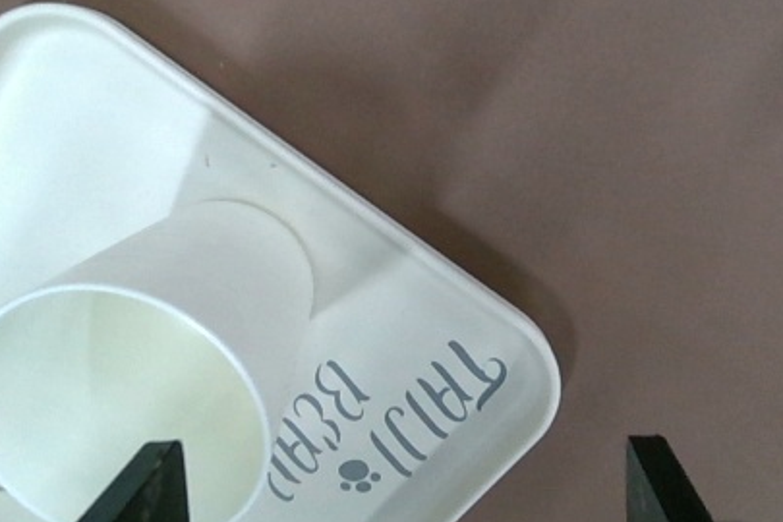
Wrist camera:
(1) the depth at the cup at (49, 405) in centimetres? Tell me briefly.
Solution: It's 20.0 cm away.
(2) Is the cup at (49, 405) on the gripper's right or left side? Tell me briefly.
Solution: Hmm, left.
